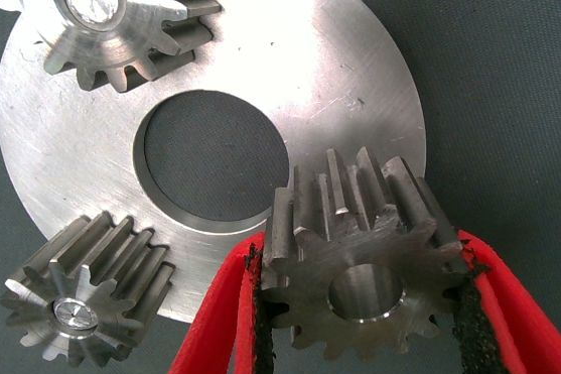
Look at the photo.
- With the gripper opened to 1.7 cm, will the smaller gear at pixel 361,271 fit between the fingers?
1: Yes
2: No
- 2
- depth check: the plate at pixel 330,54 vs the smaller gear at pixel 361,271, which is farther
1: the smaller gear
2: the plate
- 2
